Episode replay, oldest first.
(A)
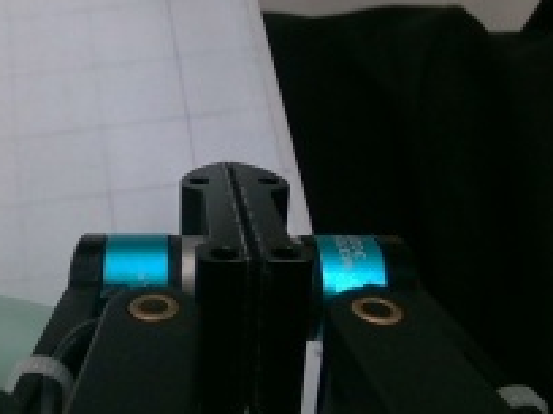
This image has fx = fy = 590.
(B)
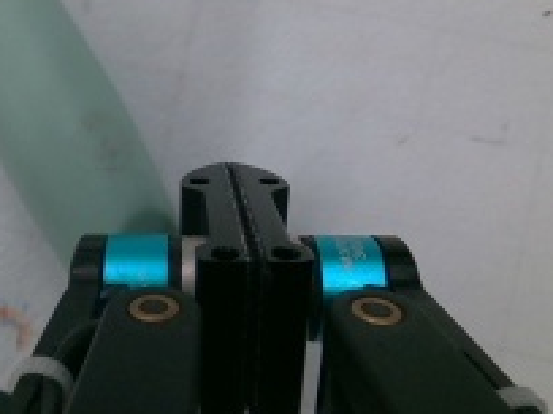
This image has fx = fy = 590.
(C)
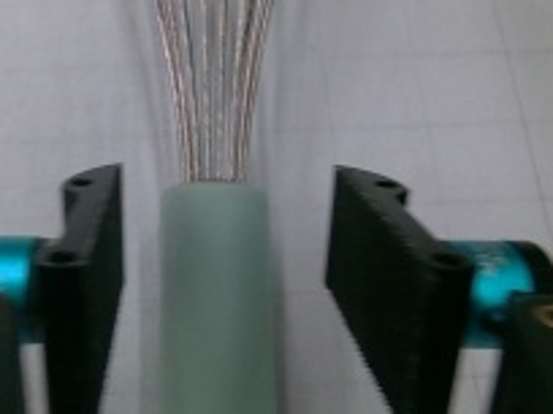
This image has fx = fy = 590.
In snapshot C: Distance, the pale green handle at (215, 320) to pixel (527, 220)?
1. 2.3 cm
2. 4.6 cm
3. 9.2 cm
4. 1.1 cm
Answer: 3. 9.2 cm
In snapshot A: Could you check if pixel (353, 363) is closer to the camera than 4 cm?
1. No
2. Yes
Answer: 1. No
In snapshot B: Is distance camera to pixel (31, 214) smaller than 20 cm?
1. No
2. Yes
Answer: 2. Yes
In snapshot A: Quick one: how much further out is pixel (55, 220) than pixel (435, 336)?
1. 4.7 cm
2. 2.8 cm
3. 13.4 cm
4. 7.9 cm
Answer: 4. 7.9 cm
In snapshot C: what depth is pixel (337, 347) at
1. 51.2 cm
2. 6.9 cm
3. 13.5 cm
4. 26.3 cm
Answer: 3. 13.5 cm
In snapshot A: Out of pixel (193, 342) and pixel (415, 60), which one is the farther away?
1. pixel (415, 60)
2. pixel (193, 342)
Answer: 1. pixel (415, 60)
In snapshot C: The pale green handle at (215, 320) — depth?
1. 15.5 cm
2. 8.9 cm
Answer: 2. 8.9 cm
